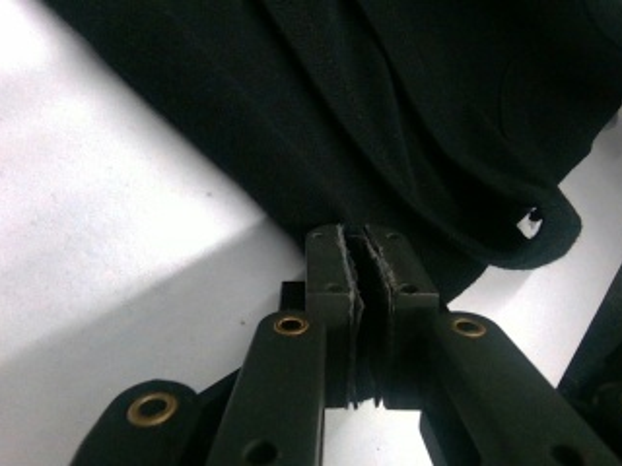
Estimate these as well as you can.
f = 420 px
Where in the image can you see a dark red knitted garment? can't see any dark red knitted garment
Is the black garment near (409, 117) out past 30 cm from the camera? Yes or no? no
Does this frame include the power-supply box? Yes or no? no
